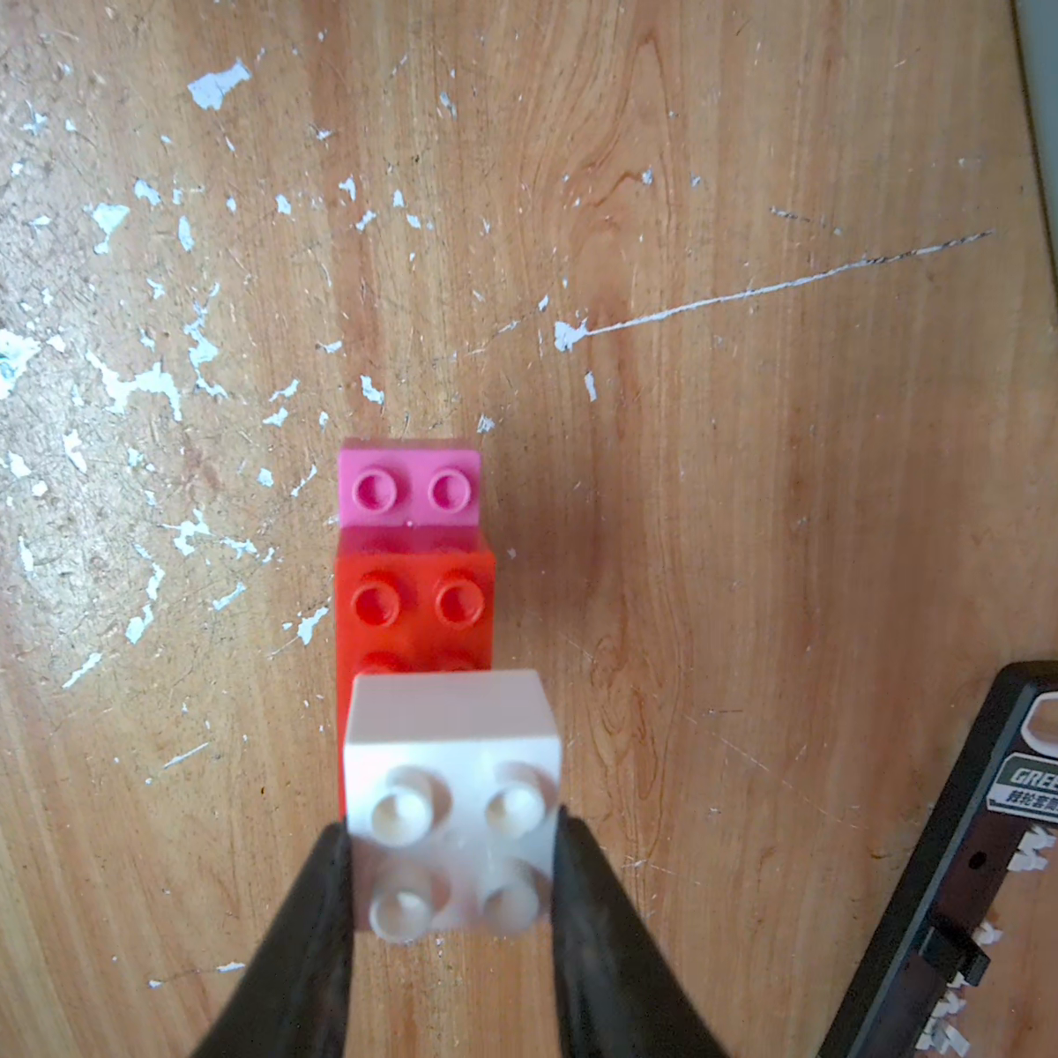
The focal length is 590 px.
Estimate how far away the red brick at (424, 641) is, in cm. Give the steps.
True size ≈ 3.1 cm
Opposite edges: (336, 641), (492, 641)
Size in pixels = 492 − 336 = 156 px
Distance = focal length × true size ÷ size in pixels = 590 × 3.1 ÷ 156 = 11.7 cm
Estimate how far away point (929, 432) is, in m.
0.251
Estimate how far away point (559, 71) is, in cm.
20.3
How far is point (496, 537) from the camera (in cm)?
23.8
